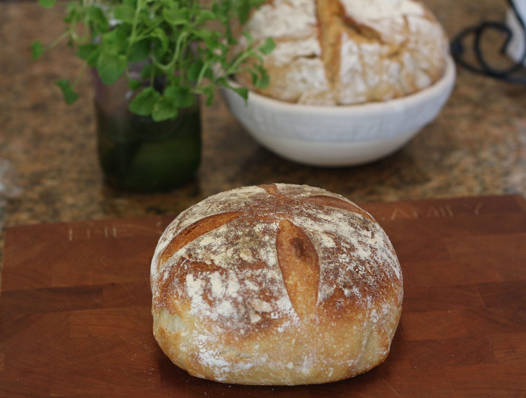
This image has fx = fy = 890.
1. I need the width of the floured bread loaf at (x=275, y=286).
For the floured bread loaf at (x=275, y=286), the width is 19.0 centimetres.
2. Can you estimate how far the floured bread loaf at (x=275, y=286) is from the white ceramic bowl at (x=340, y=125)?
The estimated distance from the floured bread loaf at (x=275, y=286) to the white ceramic bowl at (x=340, y=125) is 25.4 centimetres.
